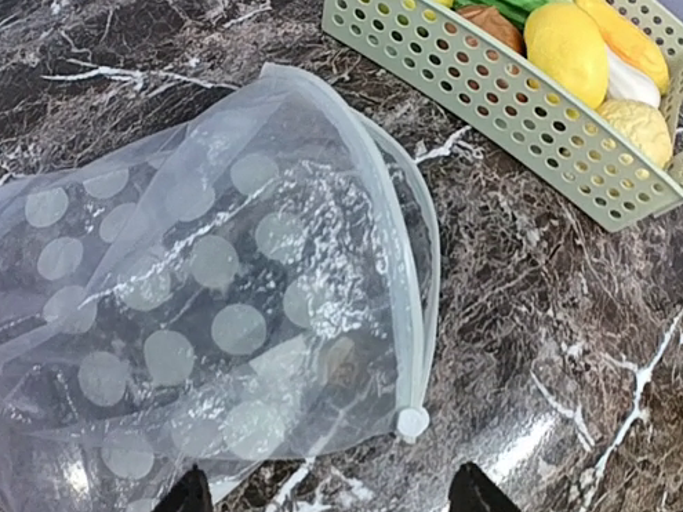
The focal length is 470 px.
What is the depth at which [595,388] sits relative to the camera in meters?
0.28

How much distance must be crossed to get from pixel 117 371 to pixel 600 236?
330 millimetres

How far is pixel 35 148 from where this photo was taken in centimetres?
25.8

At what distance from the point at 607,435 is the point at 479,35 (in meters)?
0.27

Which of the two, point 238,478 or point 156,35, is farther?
point 156,35

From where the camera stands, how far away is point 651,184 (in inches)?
10.01

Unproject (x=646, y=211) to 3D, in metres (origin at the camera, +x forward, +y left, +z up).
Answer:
(0.274, -0.206, 0.028)

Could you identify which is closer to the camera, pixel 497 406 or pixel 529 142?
pixel 497 406

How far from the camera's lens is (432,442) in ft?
0.81

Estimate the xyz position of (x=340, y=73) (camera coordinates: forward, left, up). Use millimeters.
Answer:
(315, 0, 127)

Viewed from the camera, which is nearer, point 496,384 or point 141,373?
point 141,373

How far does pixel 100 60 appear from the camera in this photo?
0.943ft

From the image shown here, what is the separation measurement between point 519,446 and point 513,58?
0.751 ft

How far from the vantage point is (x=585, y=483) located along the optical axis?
0.25 metres

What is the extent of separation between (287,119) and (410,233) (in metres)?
0.11

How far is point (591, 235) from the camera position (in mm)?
312

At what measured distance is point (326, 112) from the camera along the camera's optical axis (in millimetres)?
204

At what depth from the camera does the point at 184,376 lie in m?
0.23

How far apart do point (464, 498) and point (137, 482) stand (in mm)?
194

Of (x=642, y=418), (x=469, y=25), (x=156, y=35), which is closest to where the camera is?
(x=469, y=25)

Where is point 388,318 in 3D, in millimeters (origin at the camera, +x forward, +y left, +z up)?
(204, -20, -27)

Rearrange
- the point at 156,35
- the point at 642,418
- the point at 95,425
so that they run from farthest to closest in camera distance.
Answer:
the point at 156,35 > the point at 642,418 > the point at 95,425

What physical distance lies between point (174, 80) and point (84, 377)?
198mm
